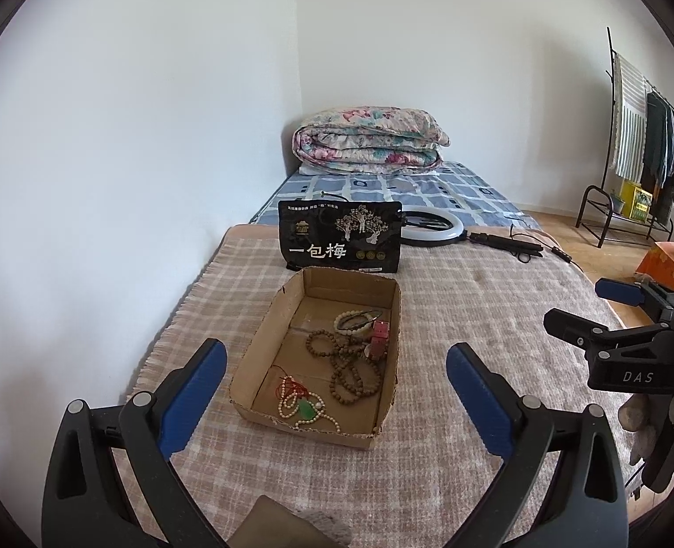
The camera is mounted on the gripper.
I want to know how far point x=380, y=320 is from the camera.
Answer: Roughly 0.428 m.
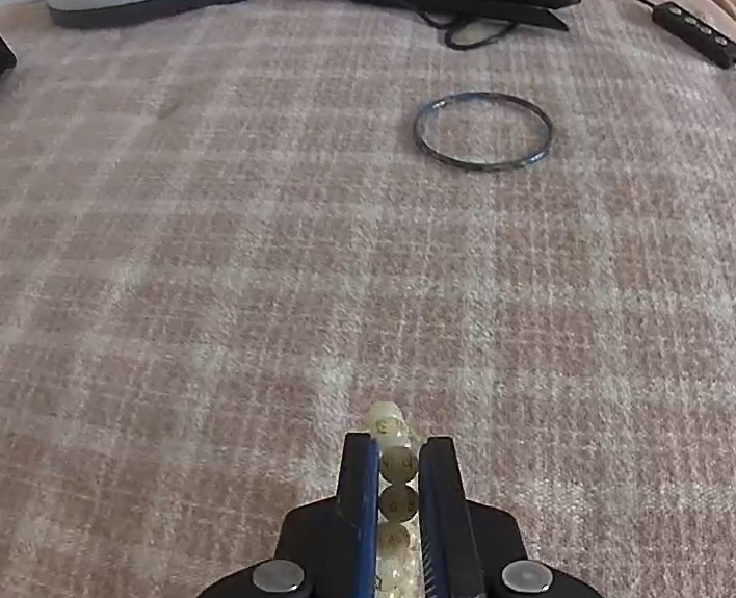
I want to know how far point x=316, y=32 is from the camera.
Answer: Roughly 0.396 m.
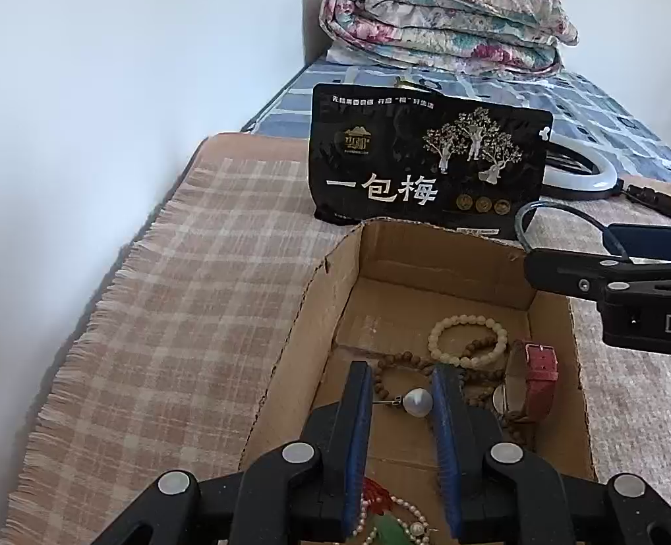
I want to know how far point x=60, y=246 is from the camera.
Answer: Roughly 0.304 m.
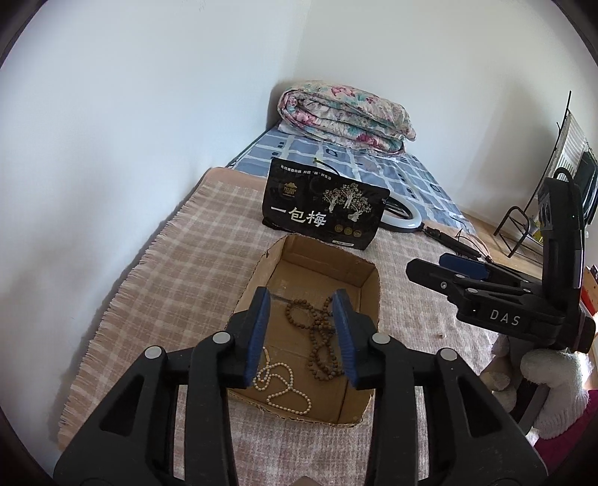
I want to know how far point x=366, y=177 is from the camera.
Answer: Roughly 0.885 m.
